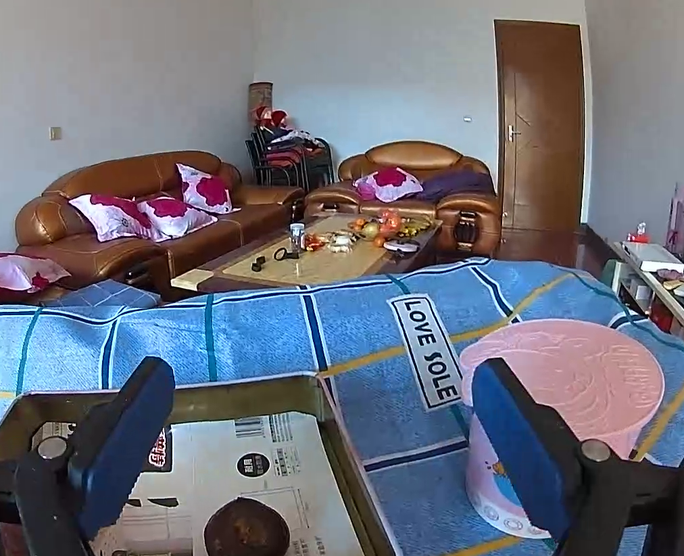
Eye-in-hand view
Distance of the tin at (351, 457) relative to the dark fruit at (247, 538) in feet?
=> ~0.2 ft
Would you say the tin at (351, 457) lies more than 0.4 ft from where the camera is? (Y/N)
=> Y
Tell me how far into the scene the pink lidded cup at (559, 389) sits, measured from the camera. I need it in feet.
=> ~0.5 ft
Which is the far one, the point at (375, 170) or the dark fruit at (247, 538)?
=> The point at (375, 170)
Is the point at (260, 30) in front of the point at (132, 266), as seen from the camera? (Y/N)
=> N
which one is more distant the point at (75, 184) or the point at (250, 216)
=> The point at (250, 216)
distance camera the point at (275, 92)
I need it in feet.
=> ~13.6 ft
